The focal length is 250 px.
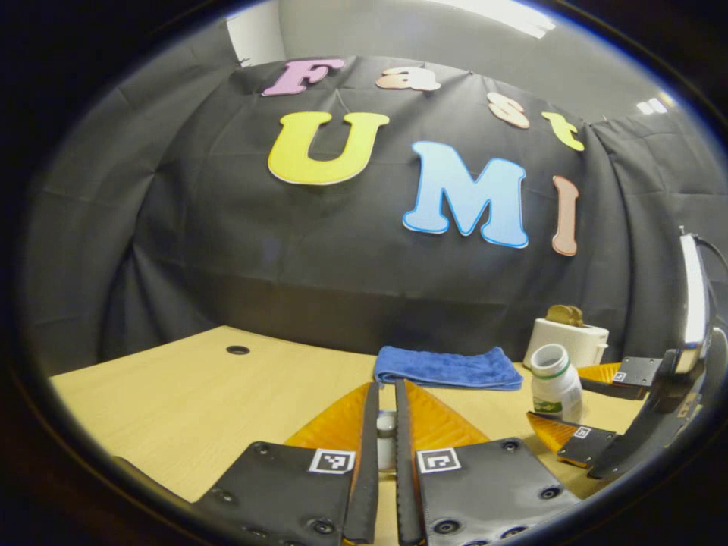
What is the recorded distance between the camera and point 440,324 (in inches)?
23.28

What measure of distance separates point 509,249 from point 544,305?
0.234m

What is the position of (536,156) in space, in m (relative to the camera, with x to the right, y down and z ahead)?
(0.611, -0.488, 0.614)

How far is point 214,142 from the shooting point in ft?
2.024

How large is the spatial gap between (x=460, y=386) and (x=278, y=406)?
36.0 cm

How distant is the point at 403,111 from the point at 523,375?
3.189 ft

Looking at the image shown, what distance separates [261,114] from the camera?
2.059 feet

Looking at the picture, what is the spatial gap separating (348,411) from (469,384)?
0.443 metres

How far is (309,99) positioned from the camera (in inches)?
24.93

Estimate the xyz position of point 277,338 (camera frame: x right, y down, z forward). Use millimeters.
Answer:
(-246, 207, 628)

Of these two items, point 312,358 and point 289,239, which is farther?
point 289,239

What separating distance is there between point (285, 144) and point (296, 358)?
2.233ft

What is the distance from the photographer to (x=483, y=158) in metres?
0.612

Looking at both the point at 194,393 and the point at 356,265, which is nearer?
the point at 194,393

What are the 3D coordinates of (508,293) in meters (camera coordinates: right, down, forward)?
(0.402, 0.065, 0.588)

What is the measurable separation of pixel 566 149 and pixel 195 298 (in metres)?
1.521

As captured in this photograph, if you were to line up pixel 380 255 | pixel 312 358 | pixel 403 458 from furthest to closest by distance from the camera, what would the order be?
pixel 380 255, pixel 312 358, pixel 403 458

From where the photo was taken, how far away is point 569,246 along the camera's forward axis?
1.944 ft

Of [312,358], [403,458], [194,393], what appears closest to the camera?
[403,458]

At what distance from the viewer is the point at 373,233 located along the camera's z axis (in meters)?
0.600

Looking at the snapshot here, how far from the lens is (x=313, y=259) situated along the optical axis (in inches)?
23.56

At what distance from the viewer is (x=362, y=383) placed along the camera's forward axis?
17.15 inches

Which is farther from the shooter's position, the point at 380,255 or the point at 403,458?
the point at 380,255
